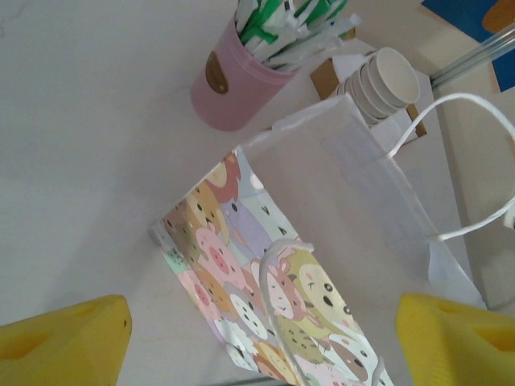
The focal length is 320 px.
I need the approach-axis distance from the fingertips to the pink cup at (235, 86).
35.2 centimetres
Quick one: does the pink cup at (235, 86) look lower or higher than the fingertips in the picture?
higher
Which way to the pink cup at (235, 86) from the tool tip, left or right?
left
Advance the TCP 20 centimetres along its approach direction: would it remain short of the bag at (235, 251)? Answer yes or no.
no
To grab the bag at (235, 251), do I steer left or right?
left
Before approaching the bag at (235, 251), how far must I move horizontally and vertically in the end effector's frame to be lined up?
1.9 centimetres to the left, 6.9 centimetres down
